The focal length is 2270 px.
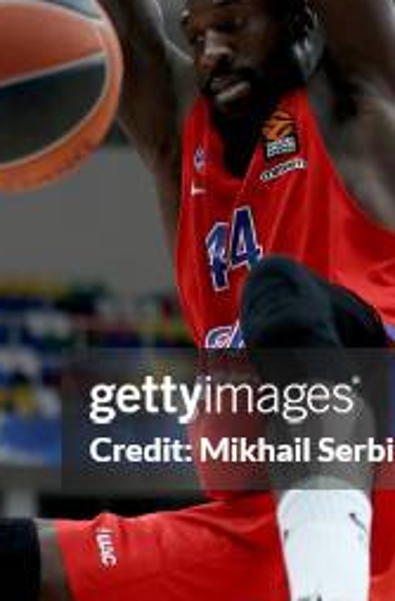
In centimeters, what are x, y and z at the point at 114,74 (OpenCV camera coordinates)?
(-14, -39, 391)

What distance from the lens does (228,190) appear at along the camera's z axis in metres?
4.42

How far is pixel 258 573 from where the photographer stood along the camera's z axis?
163 inches

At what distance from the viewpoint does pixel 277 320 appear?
369 centimetres

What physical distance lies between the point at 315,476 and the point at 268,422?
13cm

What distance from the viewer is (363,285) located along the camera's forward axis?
13.7 ft

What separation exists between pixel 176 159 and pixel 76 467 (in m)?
0.70

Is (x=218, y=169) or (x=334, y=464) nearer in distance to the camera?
(x=334, y=464)

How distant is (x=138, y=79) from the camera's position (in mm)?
4677

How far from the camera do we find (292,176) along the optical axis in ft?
13.9

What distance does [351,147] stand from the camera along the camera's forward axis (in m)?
4.27

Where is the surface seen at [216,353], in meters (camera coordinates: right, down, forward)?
(0.04, 0.10, 4.25)

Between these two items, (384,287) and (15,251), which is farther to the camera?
(15,251)

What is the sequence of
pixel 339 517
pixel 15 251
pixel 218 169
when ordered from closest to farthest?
1. pixel 339 517
2. pixel 218 169
3. pixel 15 251

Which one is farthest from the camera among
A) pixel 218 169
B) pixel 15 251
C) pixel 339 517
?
pixel 15 251

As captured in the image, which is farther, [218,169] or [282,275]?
[218,169]

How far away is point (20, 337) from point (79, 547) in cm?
2152

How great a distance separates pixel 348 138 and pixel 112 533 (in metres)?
0.86

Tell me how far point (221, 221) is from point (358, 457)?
75cm

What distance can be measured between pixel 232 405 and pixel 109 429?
0.67 meters

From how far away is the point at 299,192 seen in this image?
4228 millimetres

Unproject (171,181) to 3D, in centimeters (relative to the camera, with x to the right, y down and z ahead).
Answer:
(-5, -25, 465)

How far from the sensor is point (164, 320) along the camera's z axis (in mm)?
26158
